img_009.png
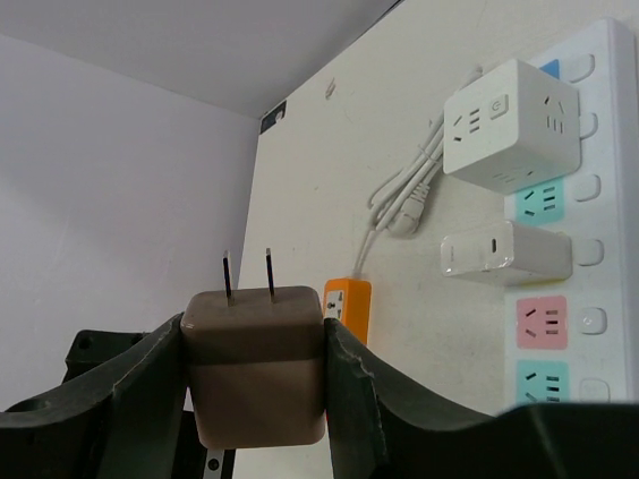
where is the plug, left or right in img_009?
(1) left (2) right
(2)
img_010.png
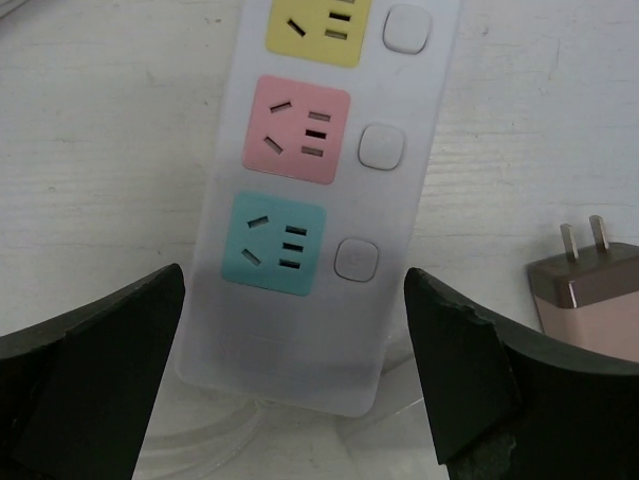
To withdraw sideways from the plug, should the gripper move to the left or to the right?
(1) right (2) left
(2)
